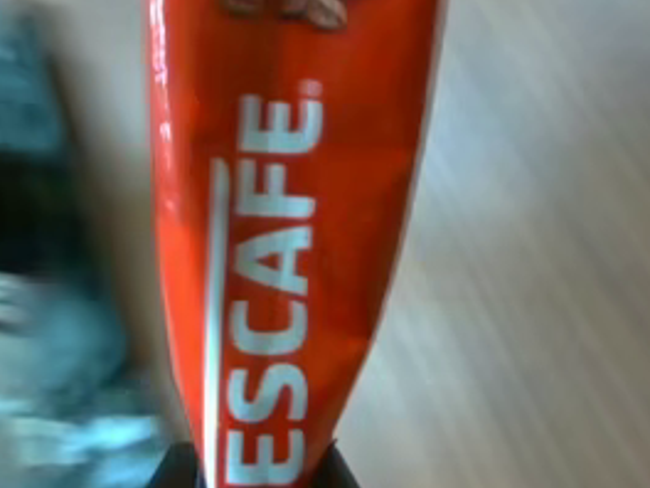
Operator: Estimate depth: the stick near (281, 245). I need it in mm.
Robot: Its depth is about 71 millimetres.
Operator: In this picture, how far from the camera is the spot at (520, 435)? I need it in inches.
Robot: The depth is 10.1 inches.
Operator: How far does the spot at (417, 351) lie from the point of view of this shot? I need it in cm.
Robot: 28.5 centimetres from the camera.
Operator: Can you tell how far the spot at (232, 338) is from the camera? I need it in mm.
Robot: Roughly 72 millimetres.
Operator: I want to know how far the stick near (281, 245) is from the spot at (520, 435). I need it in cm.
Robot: Around 20.6 centimetres.
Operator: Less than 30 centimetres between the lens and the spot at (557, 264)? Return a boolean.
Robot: True
